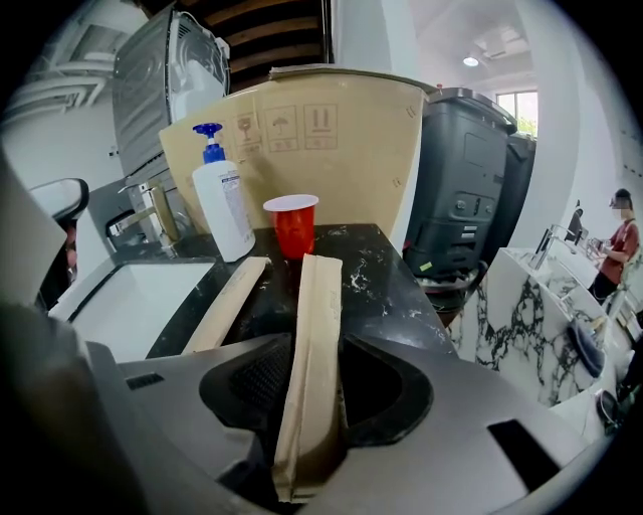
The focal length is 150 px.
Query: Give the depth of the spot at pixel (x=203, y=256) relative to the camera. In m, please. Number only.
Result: 0.253
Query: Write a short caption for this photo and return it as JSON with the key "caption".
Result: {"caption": "A wrist-camera view of a dark countertop with a few items on it, beside a sink and in front of a large cardboard panel"}
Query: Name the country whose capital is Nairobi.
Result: Kenya
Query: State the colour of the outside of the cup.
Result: Red
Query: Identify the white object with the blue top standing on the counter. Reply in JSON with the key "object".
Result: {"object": "pump bottle"}
